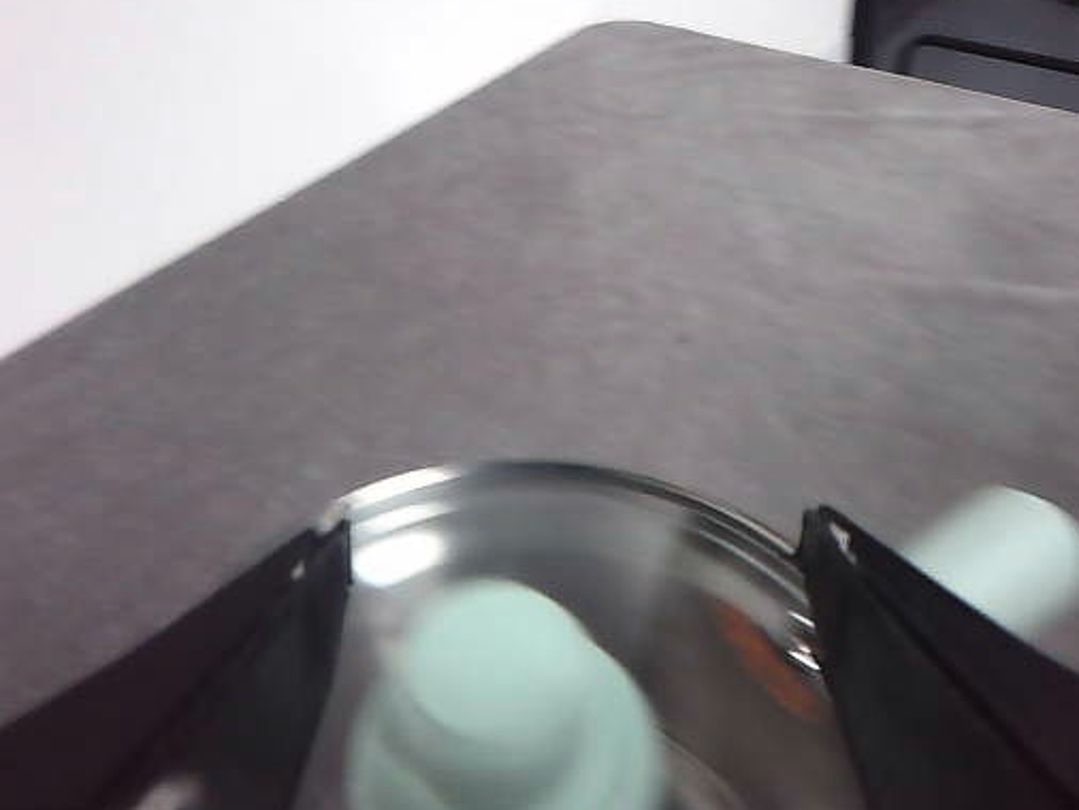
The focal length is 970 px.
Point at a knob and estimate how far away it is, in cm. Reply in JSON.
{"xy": [500, 706], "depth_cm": 14.4}
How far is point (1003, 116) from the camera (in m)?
0.682
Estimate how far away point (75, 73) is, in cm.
48.2
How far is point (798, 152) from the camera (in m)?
0.651
